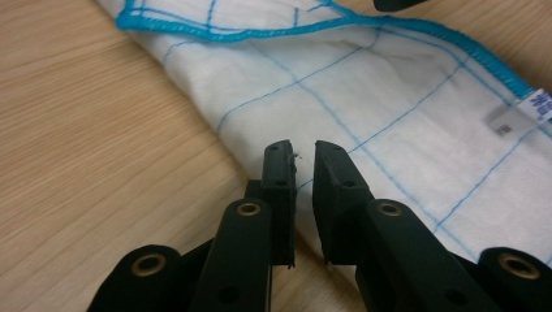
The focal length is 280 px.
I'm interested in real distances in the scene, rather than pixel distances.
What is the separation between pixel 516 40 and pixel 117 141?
0.273 meters

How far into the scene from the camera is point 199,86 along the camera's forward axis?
0.434 ft

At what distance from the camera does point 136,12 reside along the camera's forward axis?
0.137m

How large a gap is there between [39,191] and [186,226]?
6.0cm

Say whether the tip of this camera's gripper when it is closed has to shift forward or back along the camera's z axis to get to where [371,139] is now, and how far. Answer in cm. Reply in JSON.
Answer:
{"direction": "forward", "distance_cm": 3.2}

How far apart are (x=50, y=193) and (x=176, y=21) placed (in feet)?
0.315

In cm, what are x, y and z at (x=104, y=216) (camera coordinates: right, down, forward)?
(-6.6, 2.3, 10.9)

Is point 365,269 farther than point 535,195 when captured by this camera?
No

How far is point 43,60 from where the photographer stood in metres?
0.144

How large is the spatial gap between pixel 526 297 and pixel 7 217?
154 mm

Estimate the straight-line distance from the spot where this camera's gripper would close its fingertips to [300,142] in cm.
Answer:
1.0

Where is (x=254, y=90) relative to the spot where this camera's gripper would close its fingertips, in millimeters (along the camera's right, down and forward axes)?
(-20, -34, 26)

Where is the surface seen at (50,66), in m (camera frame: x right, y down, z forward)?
(-0.115, -0.046, 0.143)

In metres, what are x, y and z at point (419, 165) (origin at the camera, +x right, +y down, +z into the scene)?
(0.071, 0.005, 0.139)

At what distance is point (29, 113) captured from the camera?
0.128 meters

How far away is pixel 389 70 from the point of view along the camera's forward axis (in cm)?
17.2

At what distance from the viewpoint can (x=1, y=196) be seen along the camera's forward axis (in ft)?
0.354

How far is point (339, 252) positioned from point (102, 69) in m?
0.147

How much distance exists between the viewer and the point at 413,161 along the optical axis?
0.140m

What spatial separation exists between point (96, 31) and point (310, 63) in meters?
0.123

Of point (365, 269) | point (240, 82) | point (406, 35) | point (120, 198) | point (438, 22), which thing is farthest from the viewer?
point (438, 22)

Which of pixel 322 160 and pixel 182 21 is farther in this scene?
pixel 182 21

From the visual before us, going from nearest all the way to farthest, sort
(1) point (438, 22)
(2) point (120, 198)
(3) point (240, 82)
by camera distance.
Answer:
(2) point (120, 198), (3) point (240, 82), (1) point (438, 22)

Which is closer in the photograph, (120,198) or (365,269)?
(365,269)

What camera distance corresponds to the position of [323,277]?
0.107 meters

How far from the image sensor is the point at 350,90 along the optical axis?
15.8 cm

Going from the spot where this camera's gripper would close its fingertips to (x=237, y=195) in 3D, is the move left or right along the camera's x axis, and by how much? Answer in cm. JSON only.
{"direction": "left", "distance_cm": 2.6}
